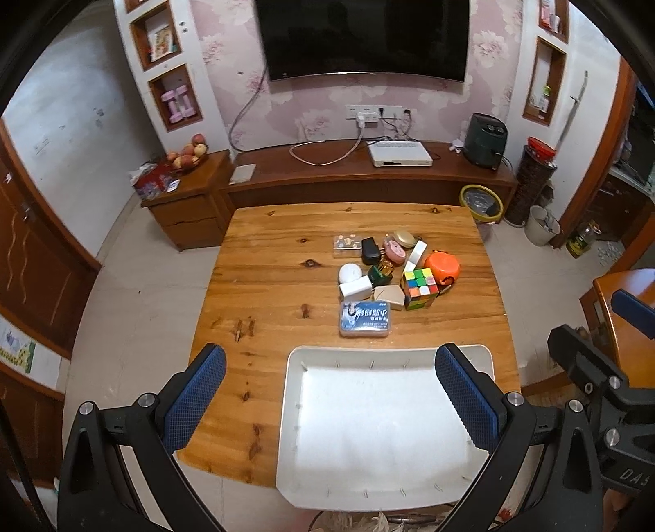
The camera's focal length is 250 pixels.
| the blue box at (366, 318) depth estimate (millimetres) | 422 |
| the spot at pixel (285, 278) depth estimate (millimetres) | 520 |
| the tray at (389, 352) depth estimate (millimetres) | 357 |
